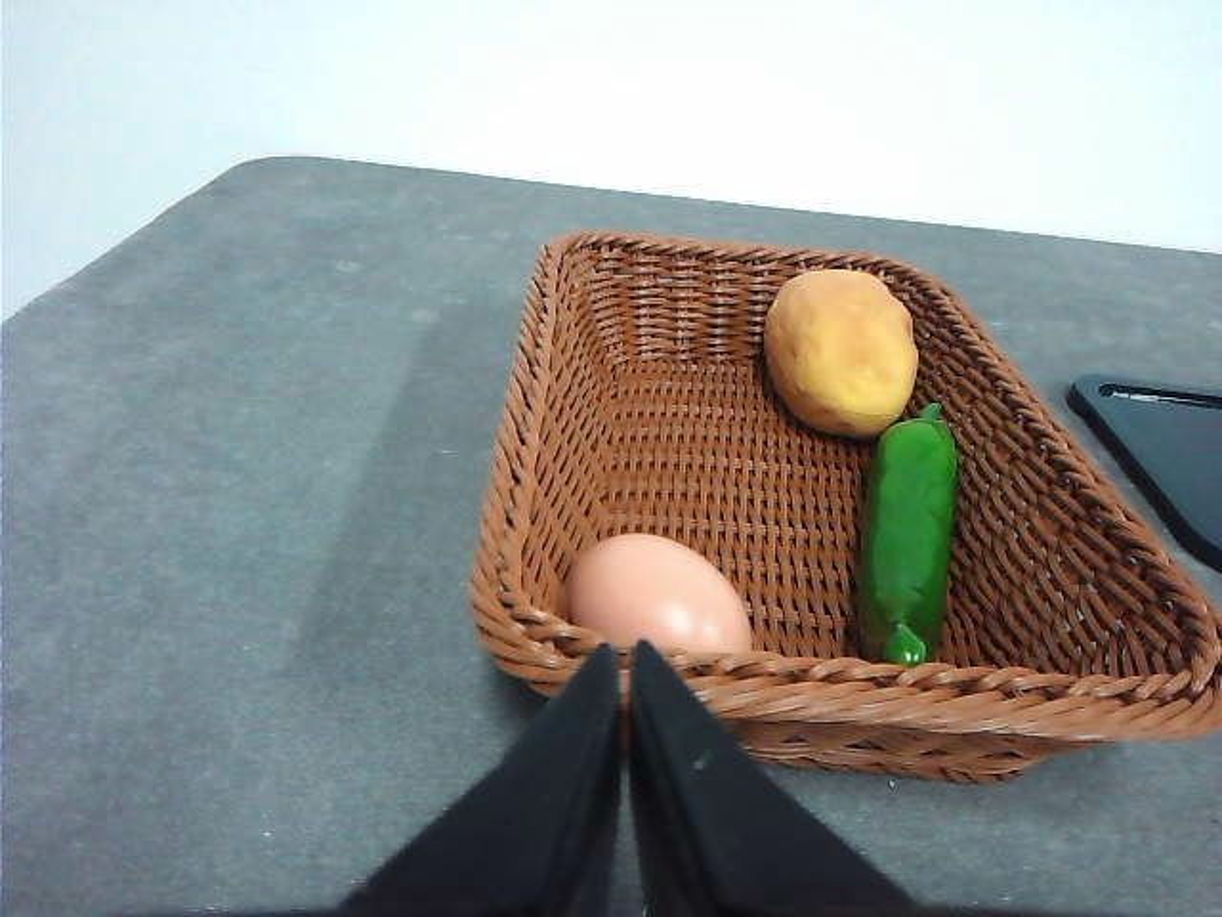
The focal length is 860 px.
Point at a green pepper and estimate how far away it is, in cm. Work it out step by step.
Pixel: (913, 472)
Opposite edges: (863, 529), (950, 536)
Apparent span = sqrt((950 - 863)^2 + (536 - 529)^2) = 87 px
Actual span: about 2.9 cm
Depth = focal length * actual span / apparent span = 860 * 2.9 / 87 = 28.7 cm
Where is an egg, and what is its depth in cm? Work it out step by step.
Pixel: (638, 587)
Opposite edges: (567, 586), (739, 596)
Apparent span = sqrt((739 - 567)^2 + (596 - 586)^2) = 172 px
Actual span: about 4.9 cm
Depth = focal length * actual span / apparent span = 860 * 4.9 / 172 = 24.5 cm
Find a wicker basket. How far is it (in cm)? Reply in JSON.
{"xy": [646, 425], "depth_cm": 38.7}
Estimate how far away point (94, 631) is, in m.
0.27
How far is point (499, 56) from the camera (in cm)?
64.7
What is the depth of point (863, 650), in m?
0.26
